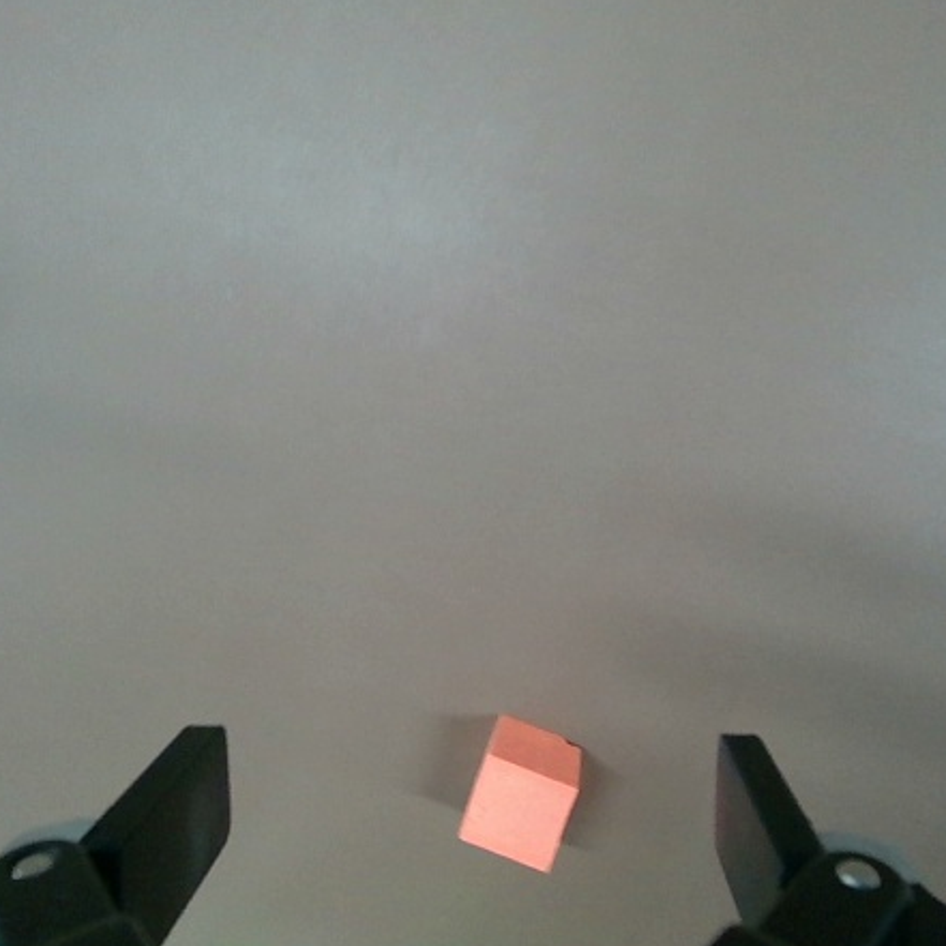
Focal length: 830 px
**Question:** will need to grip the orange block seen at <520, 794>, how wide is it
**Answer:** Probably around 6.4 centimeters.

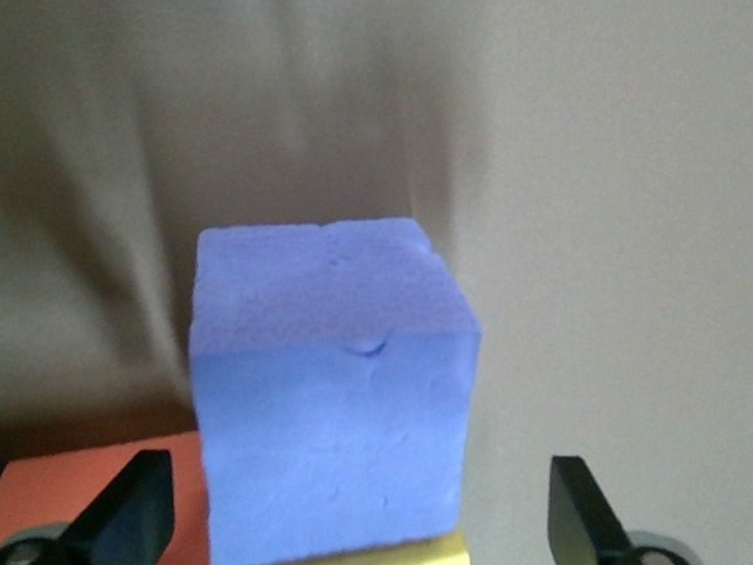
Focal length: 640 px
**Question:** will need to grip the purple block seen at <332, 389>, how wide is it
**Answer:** Probably around 5.5 centimeters.

